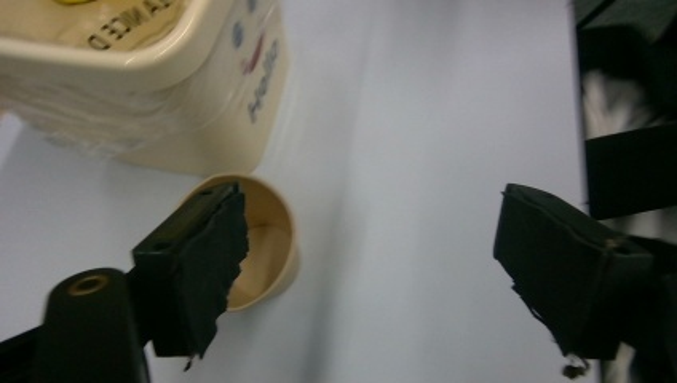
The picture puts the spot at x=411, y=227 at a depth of 264 millimetres.
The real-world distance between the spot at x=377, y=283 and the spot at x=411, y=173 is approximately 91 millimetres.
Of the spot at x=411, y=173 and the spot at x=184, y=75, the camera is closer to the spot at x=184, y=75.
